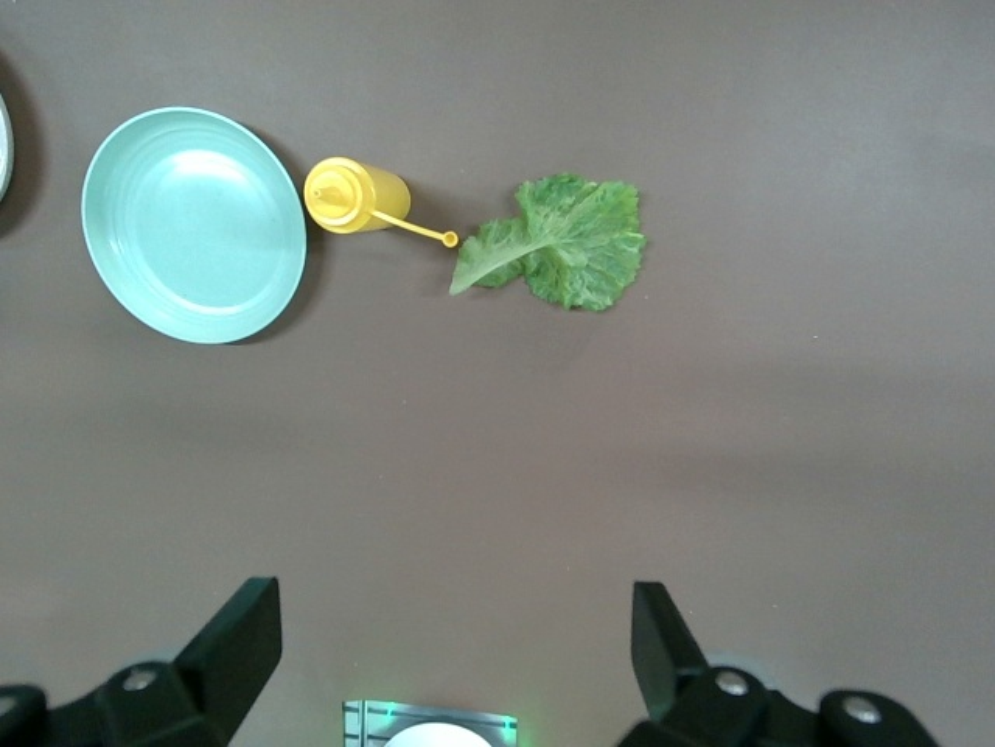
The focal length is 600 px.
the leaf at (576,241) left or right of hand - Right.
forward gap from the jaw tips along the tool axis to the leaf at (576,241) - 14.3 in.
